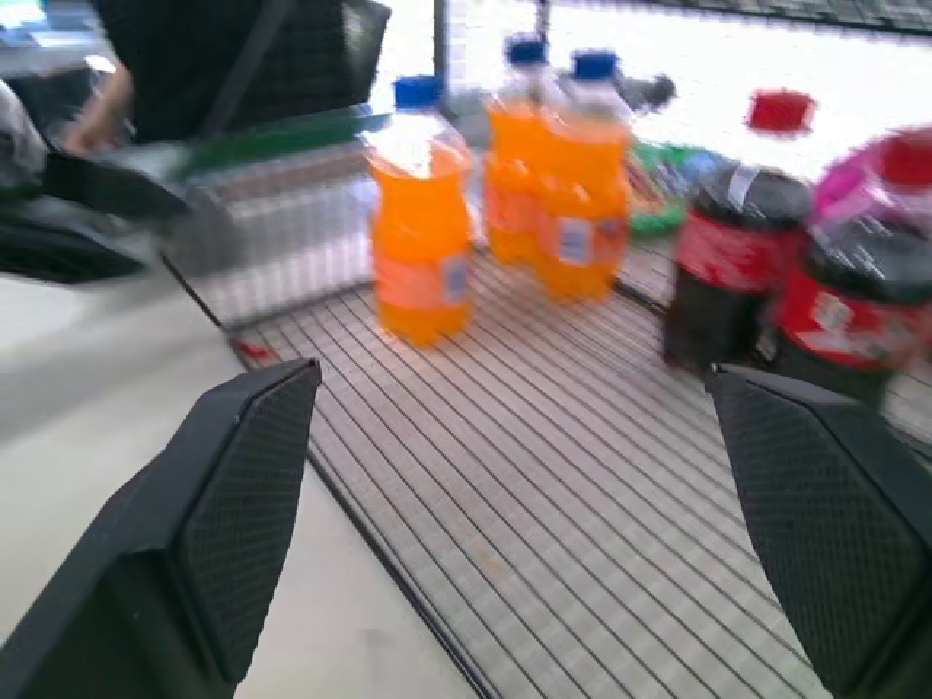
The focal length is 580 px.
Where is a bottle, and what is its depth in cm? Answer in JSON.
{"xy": [418, 156], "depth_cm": 31.2}
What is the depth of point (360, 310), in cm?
40.9
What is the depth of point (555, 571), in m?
0.240
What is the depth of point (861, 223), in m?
0.245
